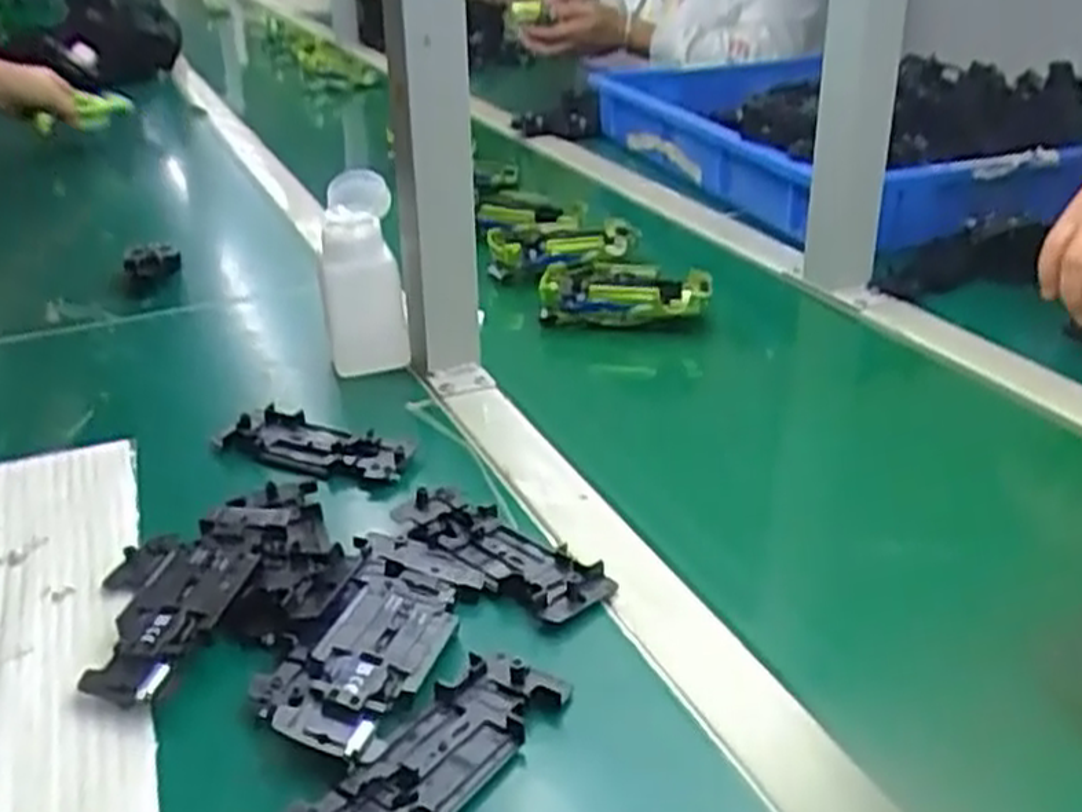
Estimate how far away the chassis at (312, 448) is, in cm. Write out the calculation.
Opposite edges: (235, 422), (405, 469)
Real size ≈ 10.4 cm
Apparent size = √((405 − 235)² + (469 − 422)²) = 176 px
Focal length ≈ 1020 px
Distance from the camera = focal length × real size / apparent size = 1020 × 10.4 / 176 = 60.3 cm
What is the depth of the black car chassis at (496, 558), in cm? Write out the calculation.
Opposite edges: (403, 504), (595, 604)
Real size ≈ 10.8 cm
Apparent size = √((595 − 403)² + (604 − 504)²) = 216 px
Distance from the camera = focal length × real size / apparent size = 1020 × 10.8 / 216 = 51.0 cm
